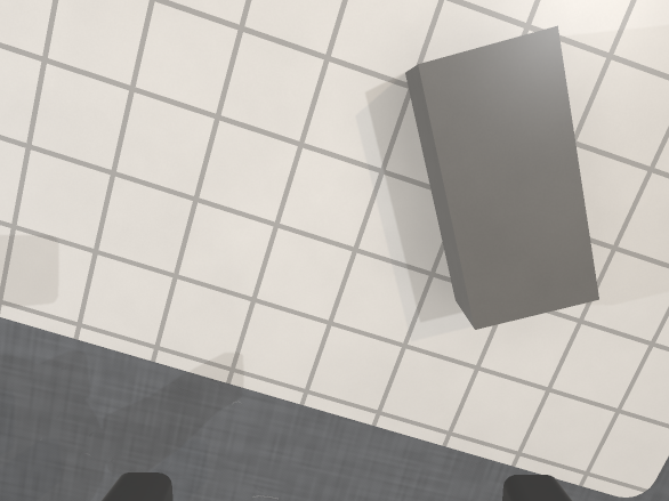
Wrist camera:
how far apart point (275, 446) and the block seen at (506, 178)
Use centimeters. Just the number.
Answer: 18.1
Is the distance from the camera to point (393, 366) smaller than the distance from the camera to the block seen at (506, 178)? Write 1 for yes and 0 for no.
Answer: 0
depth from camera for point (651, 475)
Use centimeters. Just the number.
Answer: 28.6
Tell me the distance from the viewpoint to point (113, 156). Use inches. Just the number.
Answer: 9.6
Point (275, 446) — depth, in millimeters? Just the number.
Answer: 284
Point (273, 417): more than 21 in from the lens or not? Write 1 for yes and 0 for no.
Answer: 0
